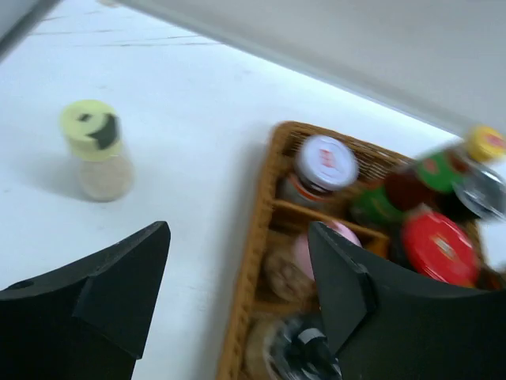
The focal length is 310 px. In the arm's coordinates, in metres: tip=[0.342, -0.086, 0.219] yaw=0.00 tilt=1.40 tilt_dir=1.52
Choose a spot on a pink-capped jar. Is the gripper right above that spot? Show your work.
Pink-capped jar: pixel (287, 264)
Where the gripper would land: (187, 303)
Offset right in the picture ≈ 0.106 m
Offset up in the picture ≈ 0.043 m
Picture right, in the arm's axes = (cos(yaw), sin(yaw)) = (cos(0.00), sin(0.00)) = (1.000, 0.000)
Picture up, in the arm's axes = (-sin(yaw), cos(yaw)) = (0.000, 1.000)
Move = offset right × picture right + offset up × picture up = 0.106 × (1.000, 0.000) + 0.043 × (0.000, 1.000) = (0.106, 0.043) m
New position = tip + move = (0.342, -0.086) + (0.106, 0.043) = (0.448, -0.043) m
Length of the move = √(0.106² + 0.043²) = 0.114 m
Lined up (within 0.02 m)? 0.114 ≥ 0.02, so no
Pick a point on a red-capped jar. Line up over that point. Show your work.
Red-capped jar: pixel (431, 245)
Where the gripper would land: (187, 303)
Offset right in the picture ≈ 0.185 m
Offset up in the picture ≈ 0.030 m
Picture right, in the arm's axes = (cos(yaw), sin(yaw)) = (cos(0.00), sin(0.00)) = (1.000, 0.000)
Picture up, in the arm's axes = (-sin(yaw), cos(yaw)) = (0.000, 1.000)
Move = offset right × picture right + offset up × picture up = 0.185 × (1.000, 0.000) + 0.030 × (0.000, 1.000) = (0.185, 0.030) m
New position = tip + move = (0.342, -0.086) + (0.185, 0.030) = (0.527, -0.056) m
Length of the move = √(0.185² + 0.030²) = 0.187 m
Lined up before moving (within 0.02 m)? 0.187 ≥ 0.02, so no
